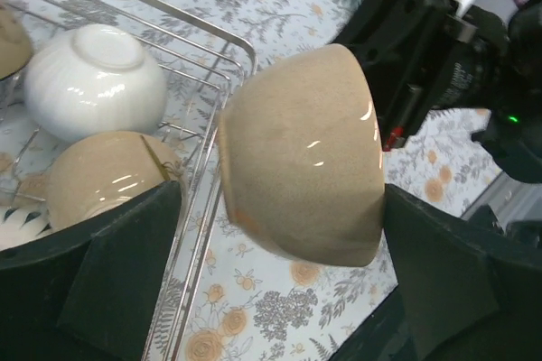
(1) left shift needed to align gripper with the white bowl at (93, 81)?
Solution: yes
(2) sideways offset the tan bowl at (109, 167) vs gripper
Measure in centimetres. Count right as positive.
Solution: -12.7
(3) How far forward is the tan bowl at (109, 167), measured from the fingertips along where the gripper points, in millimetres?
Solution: 74
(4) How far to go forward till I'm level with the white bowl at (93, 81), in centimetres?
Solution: 13.1
